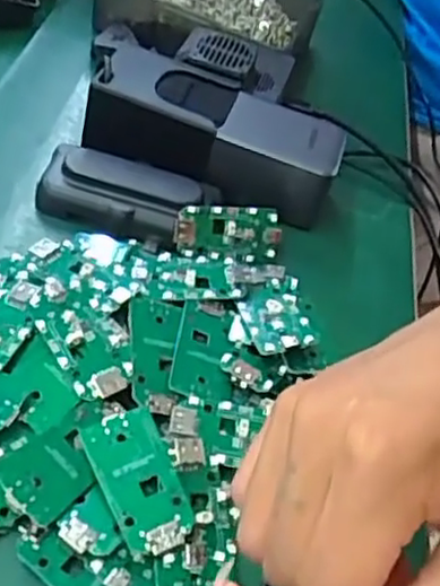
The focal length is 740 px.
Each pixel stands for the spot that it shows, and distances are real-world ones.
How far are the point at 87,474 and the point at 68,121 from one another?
0.853 feet

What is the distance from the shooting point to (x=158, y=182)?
430 millimetres

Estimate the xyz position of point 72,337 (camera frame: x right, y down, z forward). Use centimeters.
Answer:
(-7.0, 2.1, 35.5)

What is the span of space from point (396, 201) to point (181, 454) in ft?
0.851

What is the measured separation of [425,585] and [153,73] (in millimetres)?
336

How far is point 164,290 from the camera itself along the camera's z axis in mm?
393

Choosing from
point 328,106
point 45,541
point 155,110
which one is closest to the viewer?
point 45,541

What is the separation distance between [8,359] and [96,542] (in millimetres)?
93

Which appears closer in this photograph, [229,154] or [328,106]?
[229,154]

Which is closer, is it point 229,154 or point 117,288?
point 117,288

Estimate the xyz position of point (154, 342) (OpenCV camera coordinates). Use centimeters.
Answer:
(-3.3, 2.4, 37.0)

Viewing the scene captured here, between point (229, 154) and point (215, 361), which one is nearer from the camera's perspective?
point (215, 361)

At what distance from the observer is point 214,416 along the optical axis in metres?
0.354

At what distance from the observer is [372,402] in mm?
217

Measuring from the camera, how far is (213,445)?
34.4cm

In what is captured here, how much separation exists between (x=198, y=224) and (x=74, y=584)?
0.661 feet

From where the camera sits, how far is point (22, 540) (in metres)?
0.305

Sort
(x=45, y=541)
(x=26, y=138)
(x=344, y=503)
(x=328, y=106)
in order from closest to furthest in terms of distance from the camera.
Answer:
(x=344, y=503), (x=45, y=541), (x=26, y=138), (x=328, y=106)

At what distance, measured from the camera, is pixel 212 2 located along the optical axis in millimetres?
583

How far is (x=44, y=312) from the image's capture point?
0.358 m

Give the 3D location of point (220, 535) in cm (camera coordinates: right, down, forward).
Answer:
(0.0, 10.2, 32.0)

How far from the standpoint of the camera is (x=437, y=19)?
0.694 m

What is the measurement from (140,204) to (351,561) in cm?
26.6
